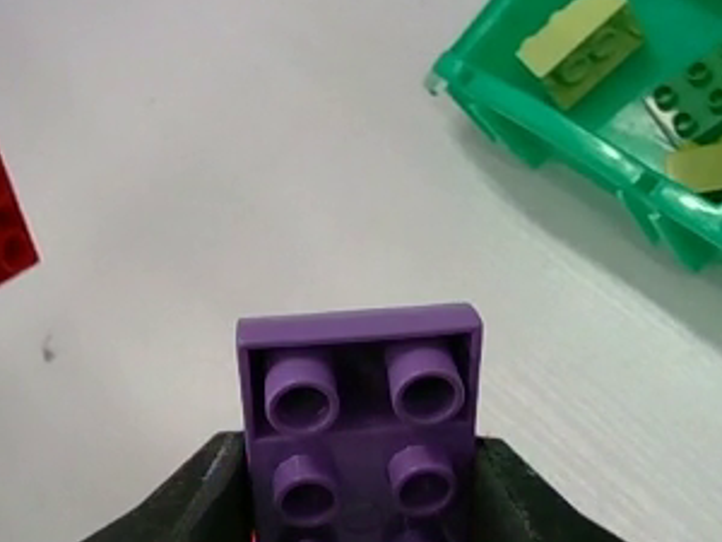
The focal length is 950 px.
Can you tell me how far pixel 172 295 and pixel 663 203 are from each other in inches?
11.46

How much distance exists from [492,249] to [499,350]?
4.8 cm

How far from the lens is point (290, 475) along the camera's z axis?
4.89 inches

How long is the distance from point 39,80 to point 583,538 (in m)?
0.624

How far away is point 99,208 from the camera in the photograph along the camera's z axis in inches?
22.56

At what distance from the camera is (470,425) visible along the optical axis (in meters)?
0.129

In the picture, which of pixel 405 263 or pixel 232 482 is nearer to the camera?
pixel 232 482

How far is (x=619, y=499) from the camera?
1.183 feet

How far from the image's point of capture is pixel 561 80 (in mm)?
419

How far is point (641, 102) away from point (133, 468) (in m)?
0.306

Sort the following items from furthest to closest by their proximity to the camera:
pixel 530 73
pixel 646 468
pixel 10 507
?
pixel 10 507
pixel 530 73
pixel 646 468

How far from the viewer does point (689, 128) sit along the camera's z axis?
1.260ft

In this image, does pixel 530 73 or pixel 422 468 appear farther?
pixel 530 73

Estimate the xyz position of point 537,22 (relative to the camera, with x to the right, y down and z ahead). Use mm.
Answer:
(79, -110, 428)

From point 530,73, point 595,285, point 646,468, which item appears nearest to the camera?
point 646,468

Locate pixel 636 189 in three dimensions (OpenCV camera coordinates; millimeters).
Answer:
(92, -27, 318)

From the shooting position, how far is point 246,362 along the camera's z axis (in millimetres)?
122

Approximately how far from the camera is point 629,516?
357mm

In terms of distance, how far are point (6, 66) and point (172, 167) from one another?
20.8 centimetres

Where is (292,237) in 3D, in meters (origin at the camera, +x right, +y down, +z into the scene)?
(-0.035, -0.017, 0.490)

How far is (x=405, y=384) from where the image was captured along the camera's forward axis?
0.120 metres

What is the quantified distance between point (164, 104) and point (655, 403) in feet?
1.138
